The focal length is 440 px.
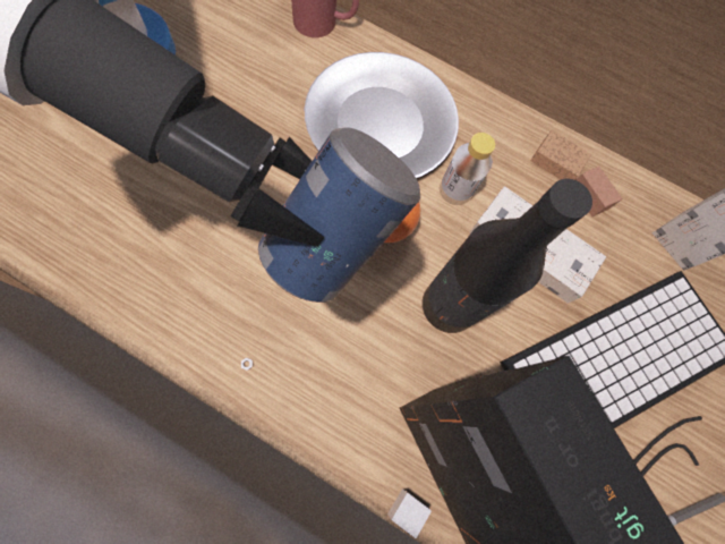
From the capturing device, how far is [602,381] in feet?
1.812

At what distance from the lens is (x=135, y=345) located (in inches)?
20.94

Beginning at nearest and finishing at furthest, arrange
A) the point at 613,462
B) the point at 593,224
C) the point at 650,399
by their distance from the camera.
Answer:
the point at 613,462 < the point at 650,399 < the point at 593,224

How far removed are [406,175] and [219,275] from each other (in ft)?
1.152

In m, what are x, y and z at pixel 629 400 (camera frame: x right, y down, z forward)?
(0.334, 0.161, 0.547)

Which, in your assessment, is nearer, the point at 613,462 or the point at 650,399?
the point at 613,462

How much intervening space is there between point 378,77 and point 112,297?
493mm

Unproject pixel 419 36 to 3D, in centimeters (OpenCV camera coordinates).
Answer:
(20.3, -83.5, 155.2)

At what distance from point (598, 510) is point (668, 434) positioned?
0.433 m

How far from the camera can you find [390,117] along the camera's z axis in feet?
2.175

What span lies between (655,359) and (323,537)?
1.581 feet

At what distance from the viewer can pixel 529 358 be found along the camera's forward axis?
0.550 meters

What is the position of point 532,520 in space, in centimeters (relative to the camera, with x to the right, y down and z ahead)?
(10.1, 14.7, 25.9)

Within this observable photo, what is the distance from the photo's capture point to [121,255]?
565mm

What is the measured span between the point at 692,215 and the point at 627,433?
0.970 feet

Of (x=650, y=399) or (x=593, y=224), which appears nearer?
(x=650, y=399)

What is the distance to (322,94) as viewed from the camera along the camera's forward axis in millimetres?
651

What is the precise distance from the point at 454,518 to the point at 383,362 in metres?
0.190

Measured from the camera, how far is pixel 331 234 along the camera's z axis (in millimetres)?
282

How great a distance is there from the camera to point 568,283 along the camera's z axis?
1.857 ft

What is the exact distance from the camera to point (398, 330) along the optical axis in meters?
0.565

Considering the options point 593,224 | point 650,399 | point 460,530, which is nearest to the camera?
point 460,530

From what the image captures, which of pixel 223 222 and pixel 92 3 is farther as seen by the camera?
pixel 223 222
